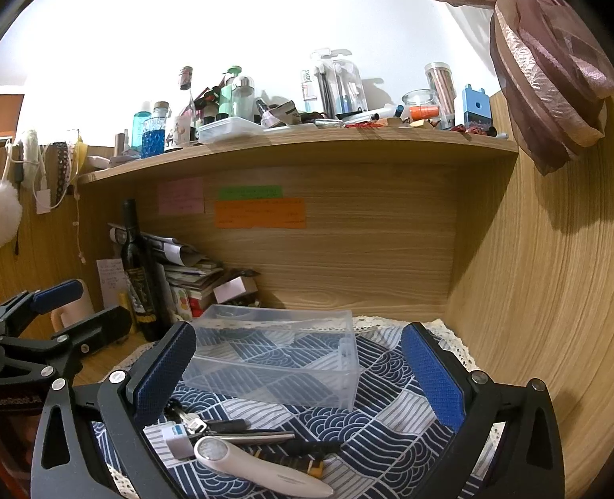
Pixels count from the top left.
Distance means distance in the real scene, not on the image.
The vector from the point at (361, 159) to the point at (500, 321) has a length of 34.4 centimetres.
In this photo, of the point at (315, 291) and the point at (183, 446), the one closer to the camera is the point at (183, 446).
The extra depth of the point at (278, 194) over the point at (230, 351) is 9.1 centimetres.
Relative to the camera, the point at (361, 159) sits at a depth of 40.0 centimetres.
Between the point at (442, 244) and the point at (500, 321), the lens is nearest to the point at (500, 321).
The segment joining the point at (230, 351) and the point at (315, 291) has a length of 22.3 centimetres.
